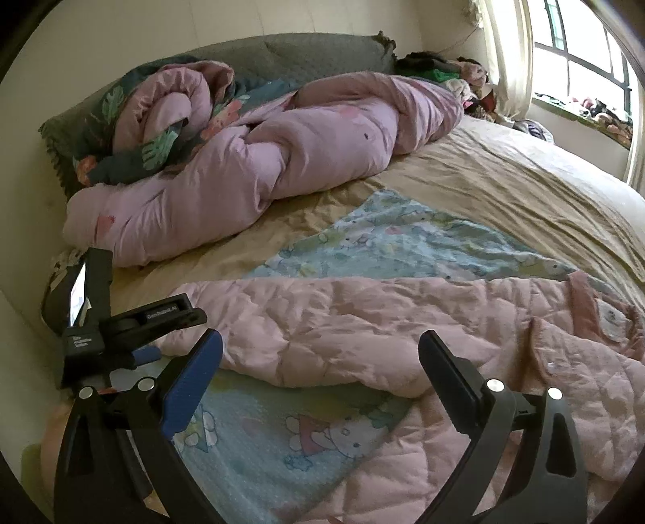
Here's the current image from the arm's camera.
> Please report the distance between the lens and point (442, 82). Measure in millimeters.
1148
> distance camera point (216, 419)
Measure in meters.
0.236
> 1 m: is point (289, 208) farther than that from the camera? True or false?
False.
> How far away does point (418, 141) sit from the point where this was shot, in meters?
0.660
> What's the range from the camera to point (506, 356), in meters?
0.209
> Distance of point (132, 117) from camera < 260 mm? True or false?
False.
